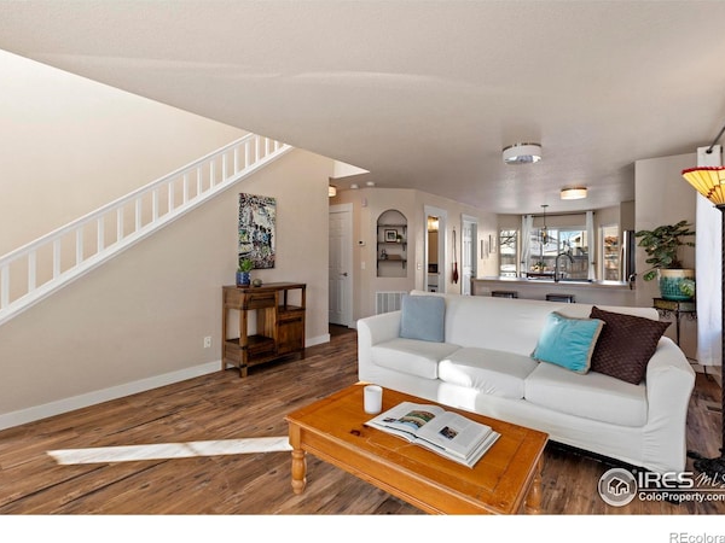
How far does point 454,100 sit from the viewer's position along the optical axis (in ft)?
8.61

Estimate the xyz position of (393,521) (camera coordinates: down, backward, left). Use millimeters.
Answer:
(1108, -1598, -135)

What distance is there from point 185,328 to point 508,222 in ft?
28.9

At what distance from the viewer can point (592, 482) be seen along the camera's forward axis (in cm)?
194

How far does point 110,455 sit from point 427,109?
319 cm

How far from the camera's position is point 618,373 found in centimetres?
215

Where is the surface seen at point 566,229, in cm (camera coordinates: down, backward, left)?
(-108, -938, -525)

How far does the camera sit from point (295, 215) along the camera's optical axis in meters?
4.68

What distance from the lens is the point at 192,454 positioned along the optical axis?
2.23 meters

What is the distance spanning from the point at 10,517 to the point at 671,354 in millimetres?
3478

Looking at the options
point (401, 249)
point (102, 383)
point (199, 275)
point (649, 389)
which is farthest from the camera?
point (401, 249)

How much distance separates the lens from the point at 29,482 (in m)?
1.94

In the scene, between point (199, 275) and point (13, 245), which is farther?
point (199, 275)

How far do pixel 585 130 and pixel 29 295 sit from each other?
4.69m

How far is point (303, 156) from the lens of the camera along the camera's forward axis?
4.74 meters

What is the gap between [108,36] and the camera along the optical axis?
6.10 feet

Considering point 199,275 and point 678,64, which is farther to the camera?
point 199,275

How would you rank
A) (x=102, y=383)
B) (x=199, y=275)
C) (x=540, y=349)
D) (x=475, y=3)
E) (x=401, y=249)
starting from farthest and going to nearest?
(x=401, y=249)
(x=199, y=275)
(x=102, y=383)
(x=540, y=349)
(x=475, y=3)

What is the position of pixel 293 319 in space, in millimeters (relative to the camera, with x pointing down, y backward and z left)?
(551, -4162, 805)

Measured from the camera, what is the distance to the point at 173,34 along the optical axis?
1843mm

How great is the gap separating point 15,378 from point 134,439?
42.2 inches

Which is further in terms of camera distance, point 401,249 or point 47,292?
point 401,249

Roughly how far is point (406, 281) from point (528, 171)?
96.0 inches
